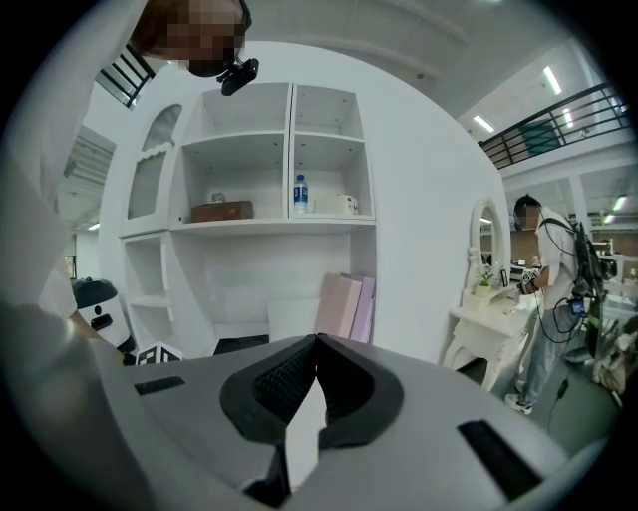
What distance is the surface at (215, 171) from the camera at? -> Maybe 56.2 centimeters.
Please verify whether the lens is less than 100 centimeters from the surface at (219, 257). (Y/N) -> Y
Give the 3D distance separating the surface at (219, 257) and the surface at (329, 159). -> Roughly 65.7 centimeters.
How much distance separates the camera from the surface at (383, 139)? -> Roughly 68.1 centimeters from the viewpoint.
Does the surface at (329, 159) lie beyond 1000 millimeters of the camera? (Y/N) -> N
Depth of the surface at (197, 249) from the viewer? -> The camera is 52.3 centimeters from the surface at (197, 249).
